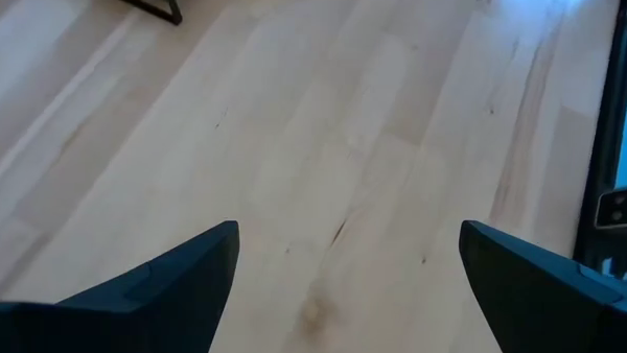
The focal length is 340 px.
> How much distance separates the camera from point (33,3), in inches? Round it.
The depth is 15 inches.
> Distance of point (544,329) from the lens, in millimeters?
Estimated at 71 millimeters.
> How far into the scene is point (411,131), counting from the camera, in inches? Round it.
Roughly 15 inches from the viewpoint.
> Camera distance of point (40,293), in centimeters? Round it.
Depth: 30 centimeters.
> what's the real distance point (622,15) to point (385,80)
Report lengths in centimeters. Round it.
That's roughly 36 centimeters.
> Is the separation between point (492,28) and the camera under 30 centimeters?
no
